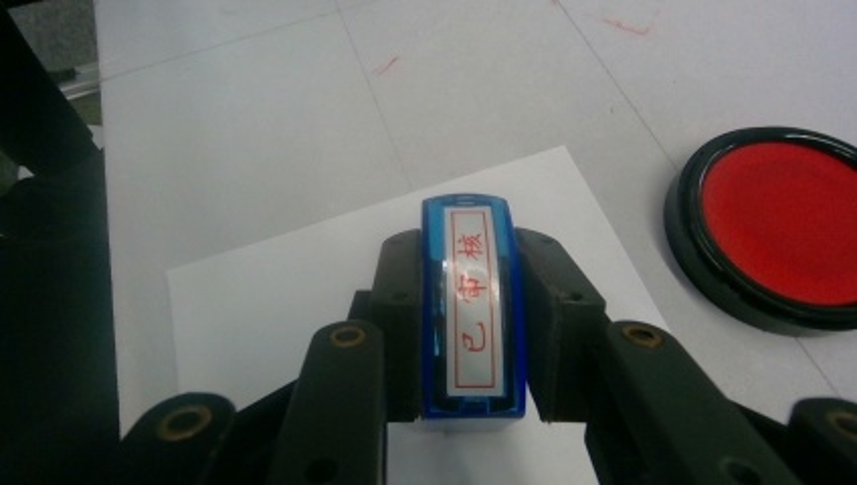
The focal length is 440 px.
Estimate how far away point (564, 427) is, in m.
0.125
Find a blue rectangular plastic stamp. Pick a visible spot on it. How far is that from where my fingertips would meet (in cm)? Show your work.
Where the fingertips would meet: pixel (462, 267), depth ≈ 11.2 cm
Blue rectangular plastic stamp: pixel (473, 378), depth ≈ 8.3 cm
Ahead = object depth − fingertip depth = 8.3 − 11.2 = -2.9 cm
Right of the fingertips ≈ 0.0 cm
Down from the fingertips ≈ 1.9 cm
Total distance = √(ahead² + right² + down²) = √((-2.9)² + 0.0² + 1.9²) = 3.5 cm
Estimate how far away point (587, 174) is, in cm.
15.8
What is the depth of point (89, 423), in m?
0.133
